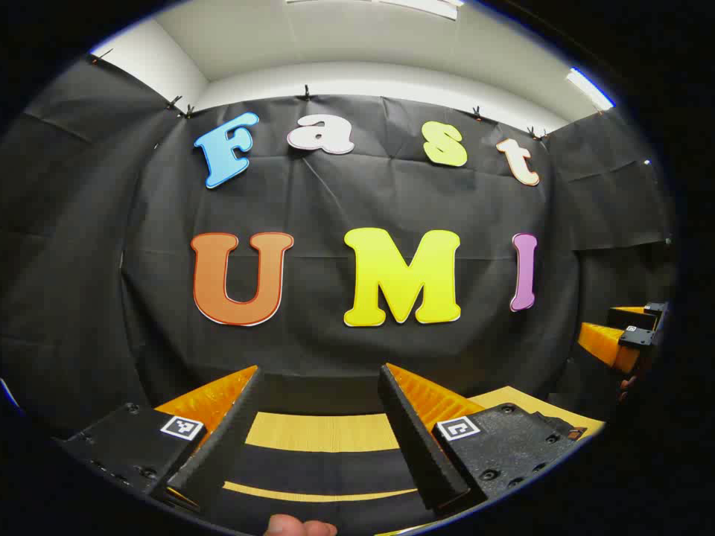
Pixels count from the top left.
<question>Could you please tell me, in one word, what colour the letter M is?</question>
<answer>Yellow.</answer>
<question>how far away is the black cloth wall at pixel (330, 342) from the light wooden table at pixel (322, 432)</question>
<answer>301 mm.</answer>
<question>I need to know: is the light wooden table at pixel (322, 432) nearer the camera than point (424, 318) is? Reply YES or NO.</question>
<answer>YES.</answer>
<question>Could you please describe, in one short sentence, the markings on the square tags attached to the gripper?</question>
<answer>The square tags have black-and-white blocky patterns.</answer>
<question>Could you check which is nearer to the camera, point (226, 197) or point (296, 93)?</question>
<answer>Point (226, 197).</answer>
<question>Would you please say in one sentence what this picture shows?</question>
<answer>A fisheye view shows a two-fingered gripper in front of a black cloth backdrop with colourful letters spelling "Fast UMI".</answer>
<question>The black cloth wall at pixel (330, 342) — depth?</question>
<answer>630 mm.</answer>
